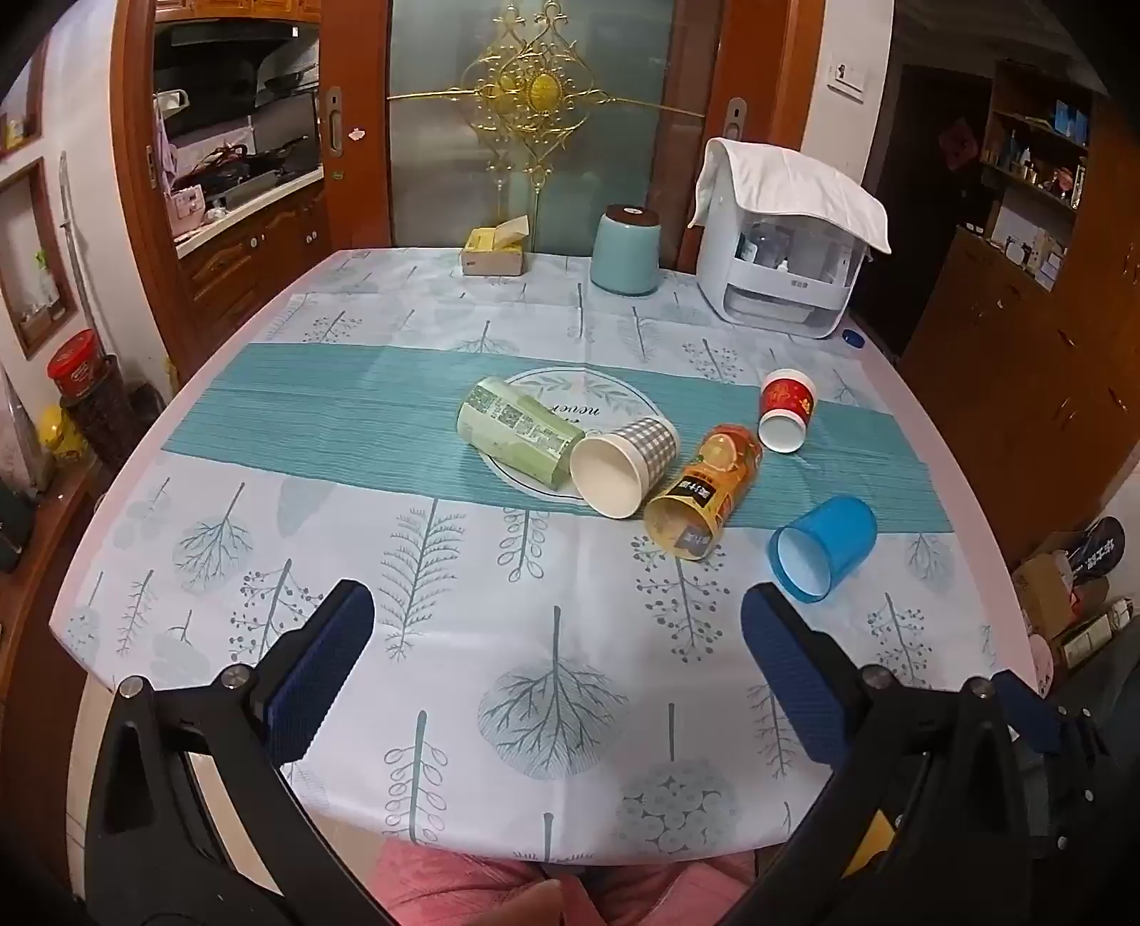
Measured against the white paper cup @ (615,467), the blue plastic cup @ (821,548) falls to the right in the image.
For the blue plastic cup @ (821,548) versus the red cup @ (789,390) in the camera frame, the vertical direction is down.
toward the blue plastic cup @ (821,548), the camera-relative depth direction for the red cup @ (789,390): closer
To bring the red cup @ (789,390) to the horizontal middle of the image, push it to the left.
